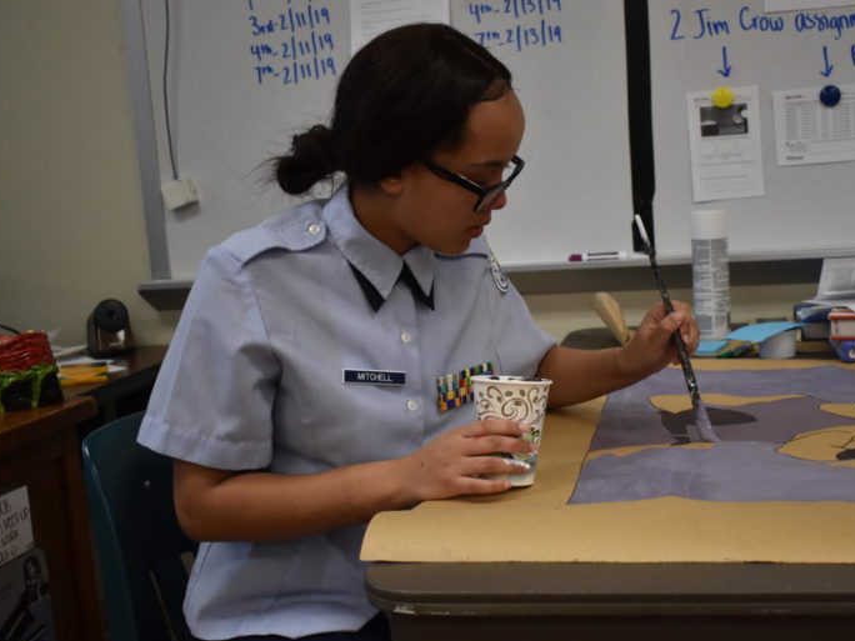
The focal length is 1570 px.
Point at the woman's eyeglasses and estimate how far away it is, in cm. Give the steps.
Pixel: (479, 189)
Endpoints: (421, 164), (510, 184)
Apparent size = √((510 - 421)² + (184 - 164)²) = 91 px
Physical size ≈ 10.4 cm
Distance = focal length · physical size / apparent size = 1570 · 10.4 / 91 = 179.4 cm
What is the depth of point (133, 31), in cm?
315.5
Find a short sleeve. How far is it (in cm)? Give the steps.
Pixel: (215, 375)
Endpoints: (208, 465), (228, 253)
Apparent size = √((228 - 208)² + (465 - 253)²) = 213 px
Physical size ≈ 23.4 cm
Distance = focal length · physical size / apparent size = 1570 · 23.4 / 213 = 172.5 cm
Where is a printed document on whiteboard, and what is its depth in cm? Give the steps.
Pixel: (725, 146)
Endpoints: (713, 91), (726, 198)
Apparent size = √((726 - 713)² + (198 - 91)²) = 108 px
Physical size ≈ 20.3 cm
Distance = focal length · physical size / apparent size = 1570 · 20.3 / 108 = 295.1 cm
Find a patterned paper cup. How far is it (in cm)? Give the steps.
Pixel: (516, 409)
Endpoints: (503, 375), (533, 481)
Apparent size = √((533 - 503)² + (481 - 375)²) = 110 px
Physical size ≈ 11.2 cm
Distance = focal length · physical size / apparent size = 1570 · 11.2 / 110 = 159.9 cm
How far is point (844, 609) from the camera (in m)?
1.36
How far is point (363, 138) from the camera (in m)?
1.78
